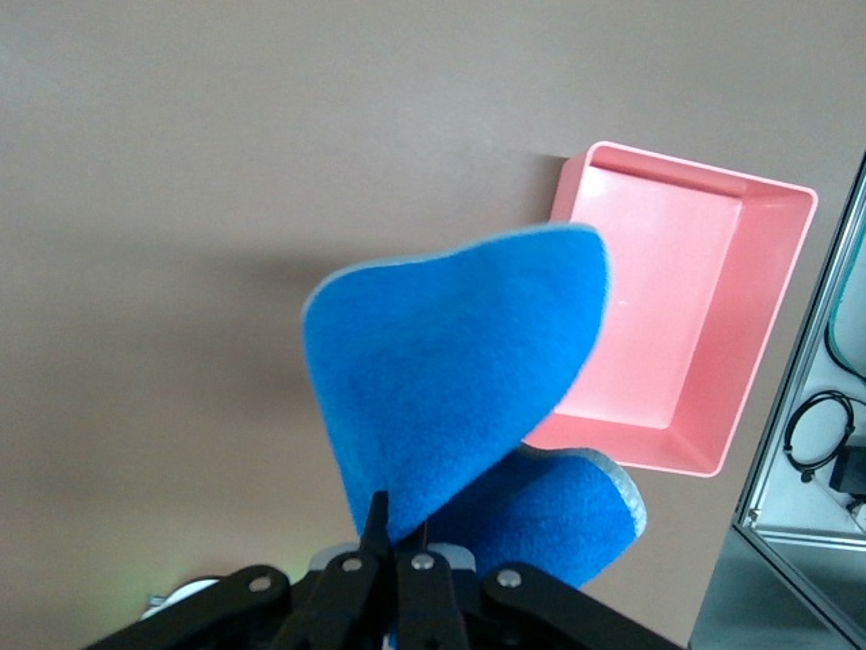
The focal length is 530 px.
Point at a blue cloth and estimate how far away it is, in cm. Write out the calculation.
Pixel: (440, 355)
Endpoints: (447, 252), (496, 553)
Span in the image = √((496 − 447)² + (553 − 252)²) = 305 px
True span ≈ 10.2 cm
Distance = focal length × true span / span in the image = 530 × 10.2 / 305 = 17.7 cm
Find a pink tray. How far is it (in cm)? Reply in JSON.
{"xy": [705, 240], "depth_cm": 61.9}
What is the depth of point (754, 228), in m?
0.592
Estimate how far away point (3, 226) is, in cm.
55.7
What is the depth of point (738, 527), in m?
1.498
